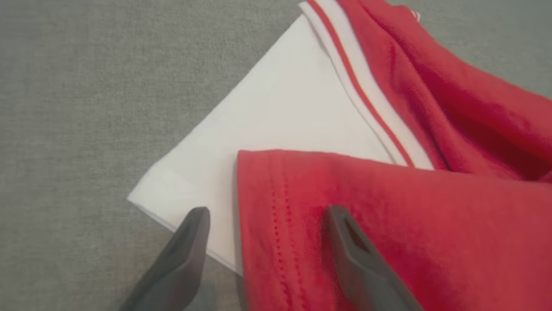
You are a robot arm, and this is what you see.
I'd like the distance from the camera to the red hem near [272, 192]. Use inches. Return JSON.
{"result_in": 4.3}
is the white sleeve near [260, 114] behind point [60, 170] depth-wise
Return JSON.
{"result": true}
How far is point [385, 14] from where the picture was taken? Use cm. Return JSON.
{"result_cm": 15.6}
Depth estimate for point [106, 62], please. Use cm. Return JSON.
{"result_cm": 14.0}
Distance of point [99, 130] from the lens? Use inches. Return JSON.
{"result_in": 4.8}
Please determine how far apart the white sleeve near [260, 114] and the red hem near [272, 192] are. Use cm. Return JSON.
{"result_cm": 4.8}
